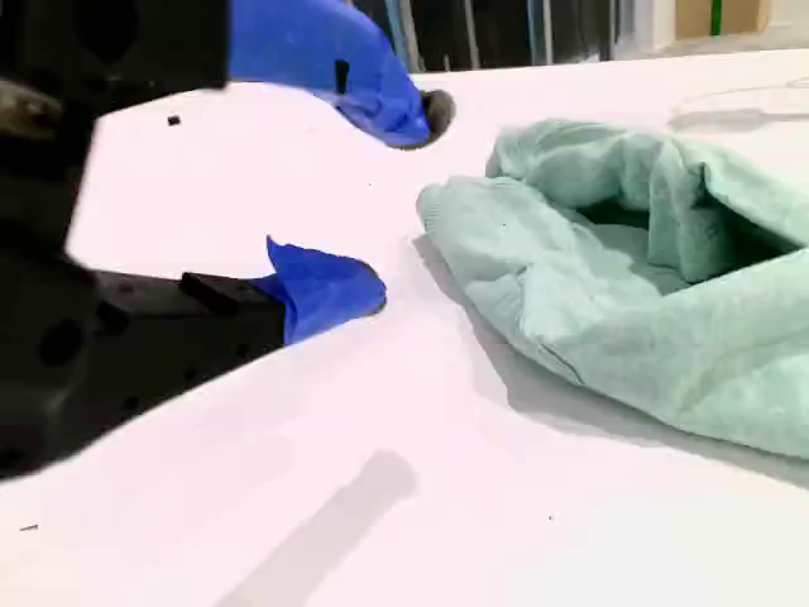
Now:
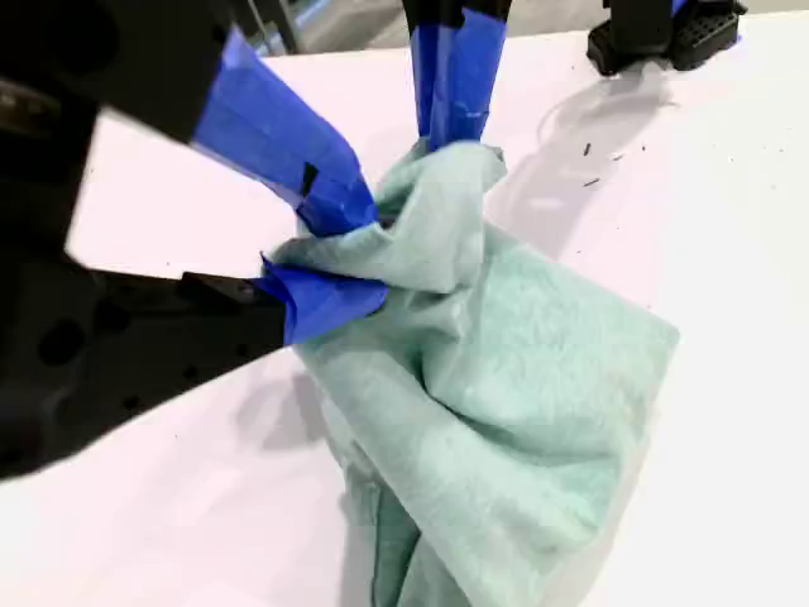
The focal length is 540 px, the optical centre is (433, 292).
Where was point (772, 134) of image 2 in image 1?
out of view
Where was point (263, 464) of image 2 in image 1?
[442, 328]
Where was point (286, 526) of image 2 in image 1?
[466, 382]
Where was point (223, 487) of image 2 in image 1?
[394, 341]
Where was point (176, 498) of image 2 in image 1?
[342, 343]
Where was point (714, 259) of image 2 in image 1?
out of view
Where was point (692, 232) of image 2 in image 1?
out of view
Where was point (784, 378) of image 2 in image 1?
out of view
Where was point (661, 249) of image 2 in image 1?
out of view
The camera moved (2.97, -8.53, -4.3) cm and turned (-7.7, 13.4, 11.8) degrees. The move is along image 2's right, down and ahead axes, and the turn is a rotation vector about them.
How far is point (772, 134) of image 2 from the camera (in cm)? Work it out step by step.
In image 1: out of view, so can't triangulate
Estimated depth ≈ 31.5 cm
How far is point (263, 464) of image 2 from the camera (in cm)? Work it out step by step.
In image 1: (442, 328)
Lens distortion: too large to triangulate
Estimated depth ≈ 22.5 cm
